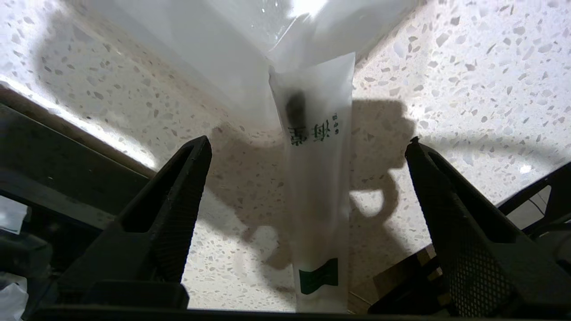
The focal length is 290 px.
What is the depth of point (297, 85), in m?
0.12
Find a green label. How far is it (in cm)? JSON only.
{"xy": [322, 277], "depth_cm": 19.6}
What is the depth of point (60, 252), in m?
0.18
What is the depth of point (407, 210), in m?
0.18
